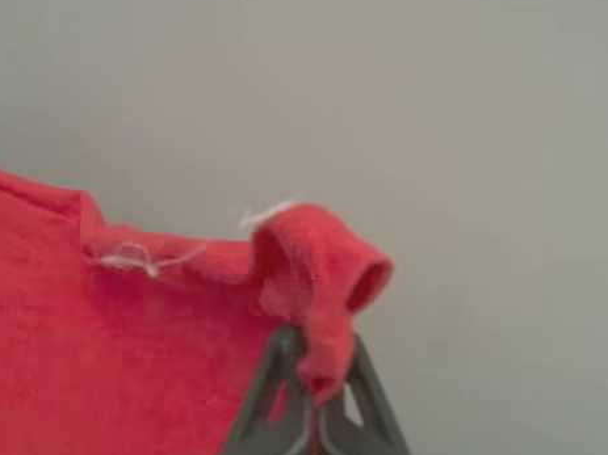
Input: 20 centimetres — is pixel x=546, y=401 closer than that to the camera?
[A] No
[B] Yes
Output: A
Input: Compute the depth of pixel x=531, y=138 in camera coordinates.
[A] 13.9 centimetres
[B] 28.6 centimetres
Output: B
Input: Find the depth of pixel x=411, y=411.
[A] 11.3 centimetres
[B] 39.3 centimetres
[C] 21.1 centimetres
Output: B
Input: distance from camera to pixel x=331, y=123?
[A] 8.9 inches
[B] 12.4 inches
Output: B
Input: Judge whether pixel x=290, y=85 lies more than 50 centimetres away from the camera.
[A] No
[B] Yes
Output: A
